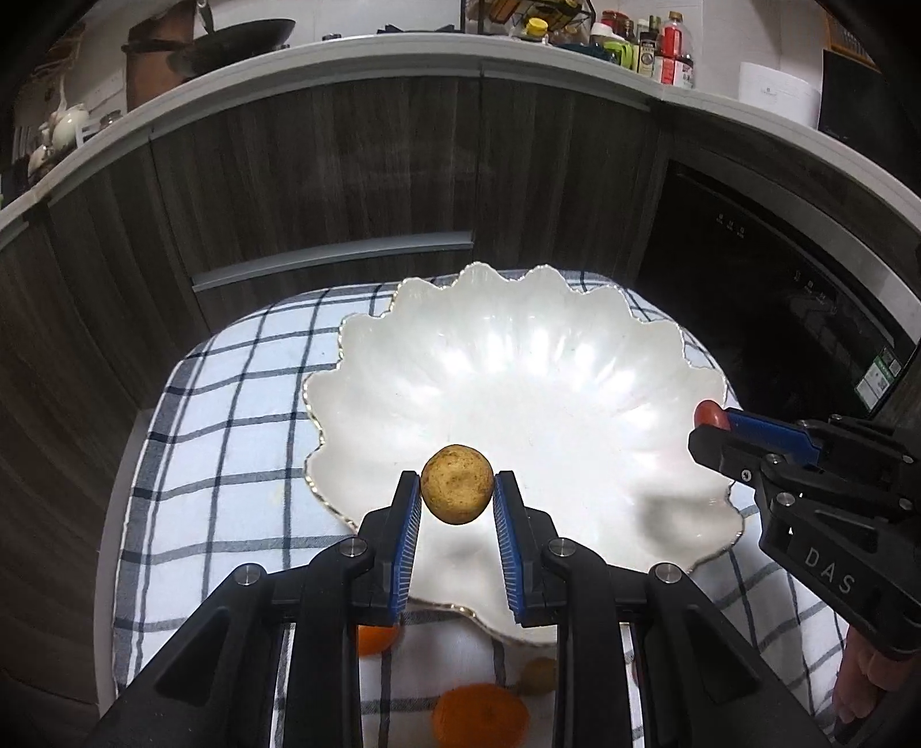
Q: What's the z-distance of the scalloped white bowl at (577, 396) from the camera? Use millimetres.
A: Approx. 278mm.
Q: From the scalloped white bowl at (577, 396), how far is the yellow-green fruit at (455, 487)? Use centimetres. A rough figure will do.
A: Approx. 20cm.
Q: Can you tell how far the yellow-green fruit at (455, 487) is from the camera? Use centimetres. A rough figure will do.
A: Approx. 11cm.
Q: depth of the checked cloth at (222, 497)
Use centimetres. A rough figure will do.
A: Approx. 21cm.
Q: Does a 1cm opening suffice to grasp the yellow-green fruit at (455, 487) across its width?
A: No.
